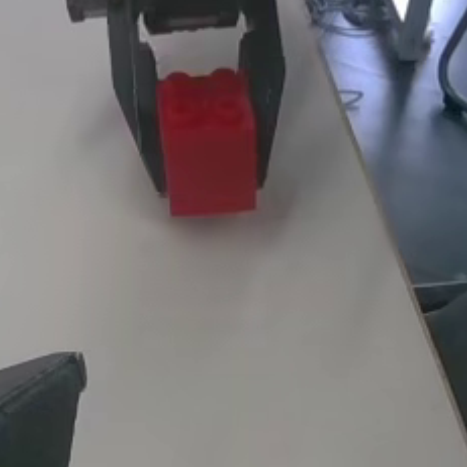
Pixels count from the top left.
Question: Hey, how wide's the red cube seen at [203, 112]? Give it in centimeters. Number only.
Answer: 3.0

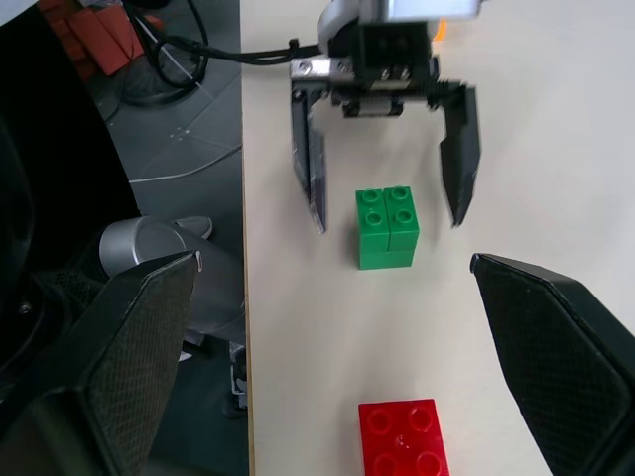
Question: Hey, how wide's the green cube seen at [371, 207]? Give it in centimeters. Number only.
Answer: 1.5

